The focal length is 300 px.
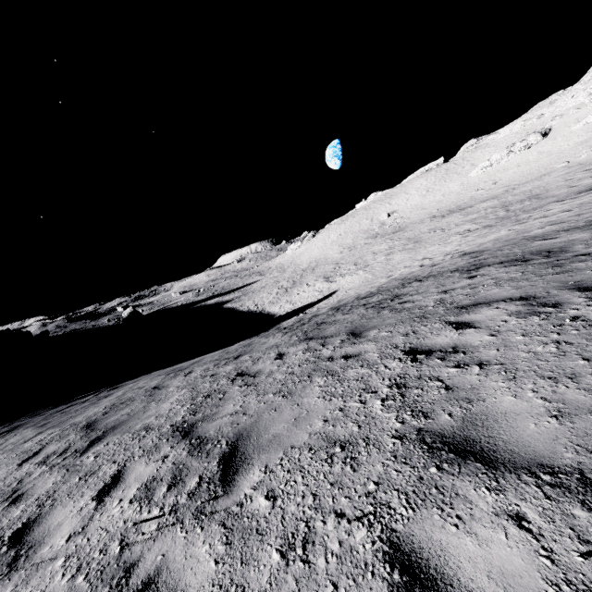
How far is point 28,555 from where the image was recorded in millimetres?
3279

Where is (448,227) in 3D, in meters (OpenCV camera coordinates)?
(19.36, -8.77, 37.66)

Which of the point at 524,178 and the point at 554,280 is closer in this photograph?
the point at 554,280

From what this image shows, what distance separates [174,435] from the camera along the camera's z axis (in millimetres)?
4859

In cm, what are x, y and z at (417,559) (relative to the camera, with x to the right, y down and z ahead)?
(75, 163, 183)

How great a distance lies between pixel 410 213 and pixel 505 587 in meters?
68.4

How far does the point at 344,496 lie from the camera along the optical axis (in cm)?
247

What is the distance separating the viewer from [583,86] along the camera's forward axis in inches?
2122

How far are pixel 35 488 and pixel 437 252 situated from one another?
27.5 meters

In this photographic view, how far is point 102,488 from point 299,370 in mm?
3475

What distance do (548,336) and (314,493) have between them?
11.3ft

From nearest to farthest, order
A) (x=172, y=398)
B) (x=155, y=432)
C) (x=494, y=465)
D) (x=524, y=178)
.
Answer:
(x=494, y=465) < (x=155, y=432) < (x=172, y=398) < (x=524, y=178)

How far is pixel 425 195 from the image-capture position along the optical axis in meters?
65.8

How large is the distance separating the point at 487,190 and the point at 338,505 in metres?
61.4

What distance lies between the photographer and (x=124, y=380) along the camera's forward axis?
68.0 ft

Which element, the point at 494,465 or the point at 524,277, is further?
the point at 524,277

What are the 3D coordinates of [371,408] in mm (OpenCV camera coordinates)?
(889, 1326, 3492)

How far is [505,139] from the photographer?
205 feet

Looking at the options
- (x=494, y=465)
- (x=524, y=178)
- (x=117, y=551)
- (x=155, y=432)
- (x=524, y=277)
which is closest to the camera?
(x=494, y=465)

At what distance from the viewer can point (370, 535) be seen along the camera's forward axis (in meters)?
2.08

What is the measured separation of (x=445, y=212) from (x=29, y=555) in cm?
5910

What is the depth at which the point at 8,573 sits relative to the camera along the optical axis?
3.12 meters

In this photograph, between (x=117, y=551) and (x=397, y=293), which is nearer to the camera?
(x=117, y=551)
